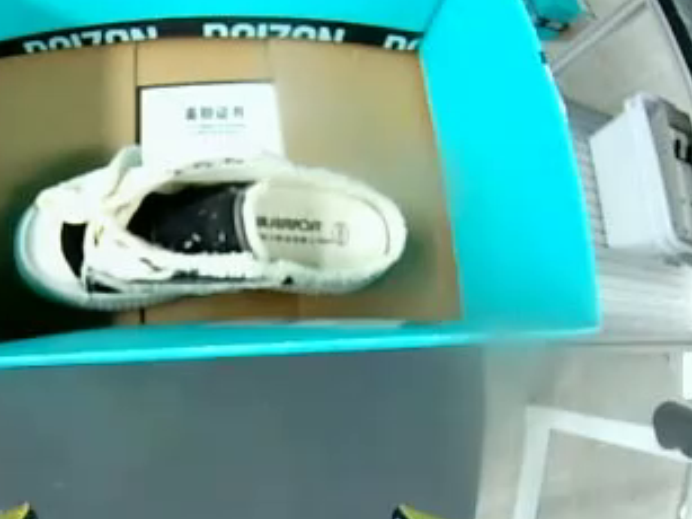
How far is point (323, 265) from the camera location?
0.32 meters

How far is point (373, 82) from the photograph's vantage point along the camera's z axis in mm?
400

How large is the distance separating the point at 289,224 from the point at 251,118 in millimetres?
116

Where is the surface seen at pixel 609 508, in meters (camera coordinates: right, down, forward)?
(0.416, 0.324, 0.557)

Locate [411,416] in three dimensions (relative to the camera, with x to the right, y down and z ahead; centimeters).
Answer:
(5.5, 12.0, 36.1)

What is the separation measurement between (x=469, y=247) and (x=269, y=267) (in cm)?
17.8

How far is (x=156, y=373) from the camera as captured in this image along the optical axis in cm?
31.4

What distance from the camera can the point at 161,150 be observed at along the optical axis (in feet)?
1.13

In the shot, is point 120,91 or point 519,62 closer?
point 519,62

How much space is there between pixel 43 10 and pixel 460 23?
12.63 inches

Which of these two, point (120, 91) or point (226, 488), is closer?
point (226, 488)

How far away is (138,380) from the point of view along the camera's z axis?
30.9 cm

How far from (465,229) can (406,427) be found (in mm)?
162

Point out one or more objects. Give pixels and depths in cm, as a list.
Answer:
- box (213,222): 26.9 cm

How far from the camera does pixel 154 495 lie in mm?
296

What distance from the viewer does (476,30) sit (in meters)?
0.32

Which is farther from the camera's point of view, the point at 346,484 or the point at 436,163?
the point at 436,163

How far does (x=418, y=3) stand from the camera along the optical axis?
358mm
